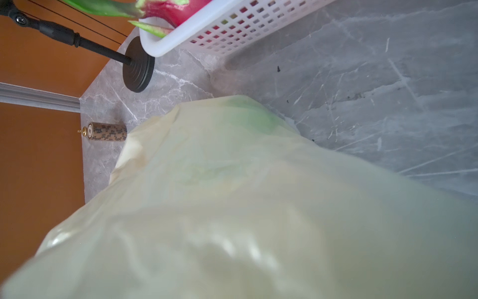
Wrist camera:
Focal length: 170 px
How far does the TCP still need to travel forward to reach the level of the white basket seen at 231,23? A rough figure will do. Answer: Roughly 0.13 metres ahead of the tips.
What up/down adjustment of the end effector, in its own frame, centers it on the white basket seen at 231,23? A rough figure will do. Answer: Move the gripper 0.11 metres up.
